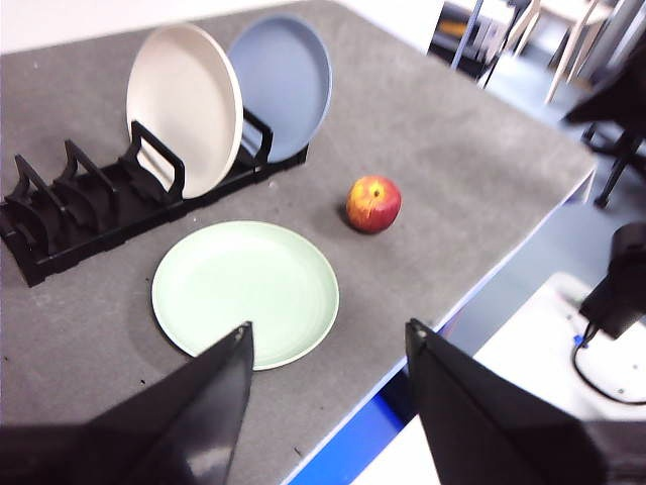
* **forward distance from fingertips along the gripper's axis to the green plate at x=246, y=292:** 35 centimeters
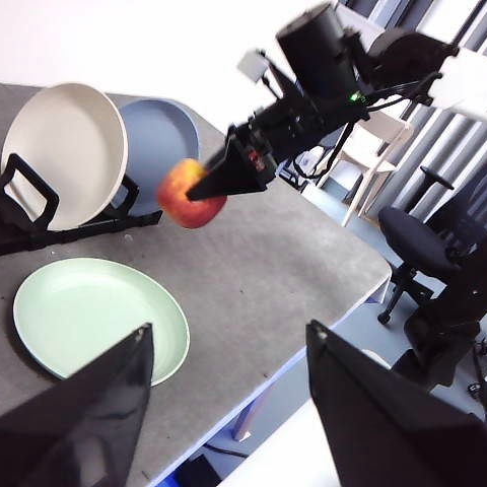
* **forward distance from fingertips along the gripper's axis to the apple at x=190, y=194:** 36 centimeters
